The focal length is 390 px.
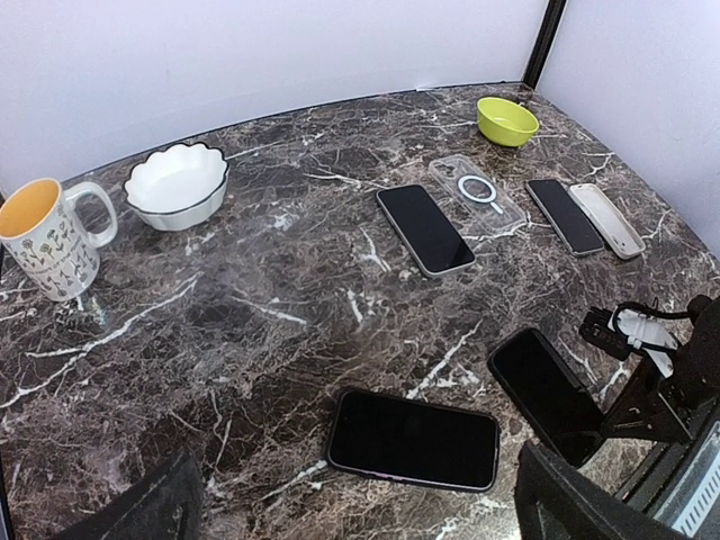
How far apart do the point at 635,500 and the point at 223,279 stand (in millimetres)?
505

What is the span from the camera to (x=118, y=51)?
0.421m

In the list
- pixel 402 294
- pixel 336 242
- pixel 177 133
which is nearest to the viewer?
pixel 402 294

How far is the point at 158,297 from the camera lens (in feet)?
1.253

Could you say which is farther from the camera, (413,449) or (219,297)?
(219,297)

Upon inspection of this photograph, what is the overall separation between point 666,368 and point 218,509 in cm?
39.1

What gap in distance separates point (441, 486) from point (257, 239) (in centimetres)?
32.7

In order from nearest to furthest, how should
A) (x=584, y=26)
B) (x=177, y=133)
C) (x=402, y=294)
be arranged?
1. (x=402, y=294)
2. (x=177, y=133)
3. (x=584, y=26)

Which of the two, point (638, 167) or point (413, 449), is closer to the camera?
point (413, 449)

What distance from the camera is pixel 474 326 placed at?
1.287 feet

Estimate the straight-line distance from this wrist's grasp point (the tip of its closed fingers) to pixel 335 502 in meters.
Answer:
0.232

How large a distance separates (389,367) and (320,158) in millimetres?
324

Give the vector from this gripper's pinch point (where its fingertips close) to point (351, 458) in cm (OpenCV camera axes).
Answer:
(-0.2, 10.0, 20.0)

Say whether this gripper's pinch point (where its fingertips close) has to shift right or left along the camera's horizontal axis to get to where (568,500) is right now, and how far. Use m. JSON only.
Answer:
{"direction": "right", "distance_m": 0.044}

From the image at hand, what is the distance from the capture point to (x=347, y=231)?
0.458 metres

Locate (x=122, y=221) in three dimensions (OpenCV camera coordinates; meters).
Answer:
(-0.300, -0.066, 0.443)

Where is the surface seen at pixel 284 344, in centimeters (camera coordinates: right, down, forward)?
(-6.4, 7.0, 36.4)

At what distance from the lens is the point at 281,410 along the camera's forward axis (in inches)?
12.82

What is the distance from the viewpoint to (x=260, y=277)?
1.342 ft

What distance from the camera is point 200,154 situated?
47.2cm

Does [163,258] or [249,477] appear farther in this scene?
[163,258]

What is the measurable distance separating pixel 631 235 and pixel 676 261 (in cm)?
10.8

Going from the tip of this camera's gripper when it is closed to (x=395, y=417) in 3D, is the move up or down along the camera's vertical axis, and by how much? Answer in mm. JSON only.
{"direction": "down", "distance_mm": 73}

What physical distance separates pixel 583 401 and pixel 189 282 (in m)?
0.438

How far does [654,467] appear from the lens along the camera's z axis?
0.963ft

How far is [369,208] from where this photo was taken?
0.484 metres

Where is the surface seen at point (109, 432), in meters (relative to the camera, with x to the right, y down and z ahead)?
(-0.225, 0.150, 0.290)
